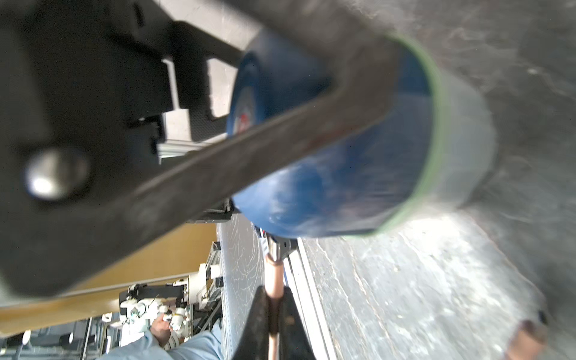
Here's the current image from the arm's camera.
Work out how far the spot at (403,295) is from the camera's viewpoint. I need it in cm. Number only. 13
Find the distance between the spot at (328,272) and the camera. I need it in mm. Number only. 201
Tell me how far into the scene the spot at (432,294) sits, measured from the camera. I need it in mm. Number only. 118
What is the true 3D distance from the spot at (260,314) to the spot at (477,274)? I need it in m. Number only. 0.11
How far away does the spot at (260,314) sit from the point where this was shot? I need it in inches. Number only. 3
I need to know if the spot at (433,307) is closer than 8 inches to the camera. Yes.
